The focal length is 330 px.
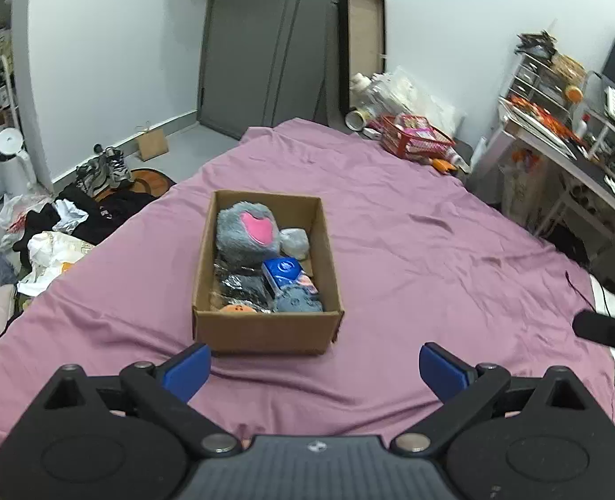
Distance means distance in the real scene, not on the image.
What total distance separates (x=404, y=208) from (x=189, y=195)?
418 mm

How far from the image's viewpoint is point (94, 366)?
0.326 meters

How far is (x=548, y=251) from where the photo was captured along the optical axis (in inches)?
25.97

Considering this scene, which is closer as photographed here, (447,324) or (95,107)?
(447,324)

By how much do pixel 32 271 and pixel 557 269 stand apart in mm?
1278

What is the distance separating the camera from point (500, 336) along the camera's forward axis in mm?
453

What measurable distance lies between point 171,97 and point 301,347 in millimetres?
1576

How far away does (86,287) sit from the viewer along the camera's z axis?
1.280ft

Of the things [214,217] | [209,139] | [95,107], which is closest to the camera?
[214,217]

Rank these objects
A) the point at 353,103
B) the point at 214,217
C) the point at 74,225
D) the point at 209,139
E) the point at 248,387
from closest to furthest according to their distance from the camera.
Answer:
the point at 248,387 < the point at 214,217 < the point at 74,225 < the point at 353,103 < the point at 209,139

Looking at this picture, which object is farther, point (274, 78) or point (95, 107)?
point (274, 78)

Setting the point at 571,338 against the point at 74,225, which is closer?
the point at 571,338

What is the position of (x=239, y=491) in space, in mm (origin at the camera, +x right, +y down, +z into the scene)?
(-12, 41, 45)

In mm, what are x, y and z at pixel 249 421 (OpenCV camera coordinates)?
(-67, 193, 337)

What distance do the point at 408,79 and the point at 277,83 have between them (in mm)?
611

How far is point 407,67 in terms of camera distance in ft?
3.586

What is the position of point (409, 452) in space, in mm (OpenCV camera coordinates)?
(20, 40, 54)

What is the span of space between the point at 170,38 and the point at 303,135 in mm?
1060

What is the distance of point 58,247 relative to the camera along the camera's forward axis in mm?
623

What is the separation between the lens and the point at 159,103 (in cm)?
142.2

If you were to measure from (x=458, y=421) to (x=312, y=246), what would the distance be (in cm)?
43.2

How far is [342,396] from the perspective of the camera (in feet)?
1.186

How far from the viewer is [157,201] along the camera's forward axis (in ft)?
1.741
